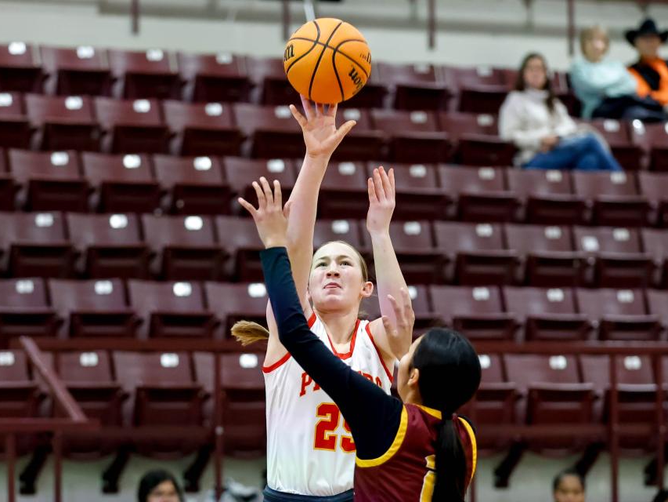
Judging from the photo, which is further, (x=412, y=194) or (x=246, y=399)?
(x=412, y=194)

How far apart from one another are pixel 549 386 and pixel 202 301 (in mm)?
2506

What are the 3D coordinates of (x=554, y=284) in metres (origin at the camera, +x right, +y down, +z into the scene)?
(1.52, 0.23, 15.00)

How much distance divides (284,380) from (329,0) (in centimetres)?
1534

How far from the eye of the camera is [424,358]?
461cm

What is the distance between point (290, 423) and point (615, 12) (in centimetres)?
1713

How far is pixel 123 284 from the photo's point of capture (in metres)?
13.4

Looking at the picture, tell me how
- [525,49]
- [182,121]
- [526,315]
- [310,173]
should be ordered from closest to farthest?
[310,173]
[526,315]
[182,121]
[525,49]

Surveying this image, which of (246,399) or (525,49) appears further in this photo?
(525,49)

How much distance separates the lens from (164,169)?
51.5ft

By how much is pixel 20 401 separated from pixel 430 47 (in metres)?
10.5

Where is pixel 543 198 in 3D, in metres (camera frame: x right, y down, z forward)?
(1.54, -0.39, 15.93)

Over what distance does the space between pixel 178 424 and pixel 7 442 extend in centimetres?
229

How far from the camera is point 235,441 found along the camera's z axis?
1159 centimetres

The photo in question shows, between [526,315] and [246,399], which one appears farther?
[526,315]

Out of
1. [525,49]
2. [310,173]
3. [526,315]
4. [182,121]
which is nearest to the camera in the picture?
[310,173]

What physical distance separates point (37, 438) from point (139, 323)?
174 centimetres

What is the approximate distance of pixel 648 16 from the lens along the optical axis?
22.3 meters

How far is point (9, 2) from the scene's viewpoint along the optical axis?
1961 cm

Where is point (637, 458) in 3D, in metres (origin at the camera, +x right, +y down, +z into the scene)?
(1.76, 1.20, 12.61)

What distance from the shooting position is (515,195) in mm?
16059

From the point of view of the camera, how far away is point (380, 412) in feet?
14.8

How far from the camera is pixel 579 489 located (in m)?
10.2
